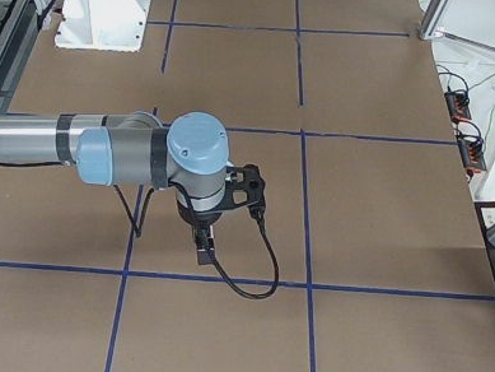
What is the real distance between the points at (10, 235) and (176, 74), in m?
0.610
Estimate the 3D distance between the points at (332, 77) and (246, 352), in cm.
78.6
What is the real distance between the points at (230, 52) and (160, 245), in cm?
63.4
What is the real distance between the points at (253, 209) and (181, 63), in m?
0.772
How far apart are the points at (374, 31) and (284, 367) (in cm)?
102.4
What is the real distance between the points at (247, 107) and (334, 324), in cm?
59.1
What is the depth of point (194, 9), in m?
1.524
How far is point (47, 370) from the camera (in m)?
0.911
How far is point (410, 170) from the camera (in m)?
1.179
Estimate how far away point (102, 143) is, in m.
0.595
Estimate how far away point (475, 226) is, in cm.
108.9
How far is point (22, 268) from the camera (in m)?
1.030
